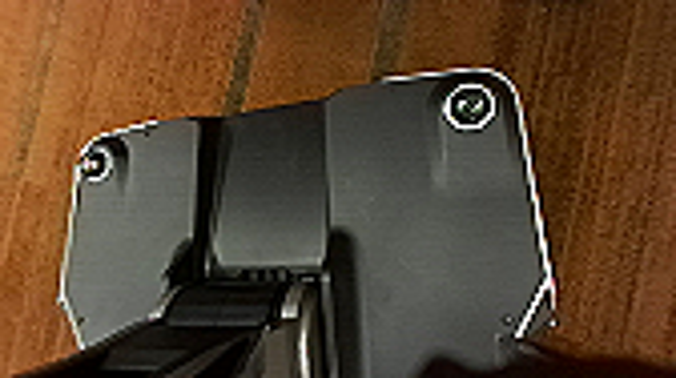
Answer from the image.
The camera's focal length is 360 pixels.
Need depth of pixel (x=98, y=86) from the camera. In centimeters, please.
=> 92.4cm
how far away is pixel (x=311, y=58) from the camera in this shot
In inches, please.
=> 30.5in
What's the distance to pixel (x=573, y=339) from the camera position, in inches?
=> 23.1in
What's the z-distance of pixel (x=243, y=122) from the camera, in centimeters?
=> 53.5cm
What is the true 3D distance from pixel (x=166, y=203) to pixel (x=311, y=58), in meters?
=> 0.438m
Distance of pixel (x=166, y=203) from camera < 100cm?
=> yes
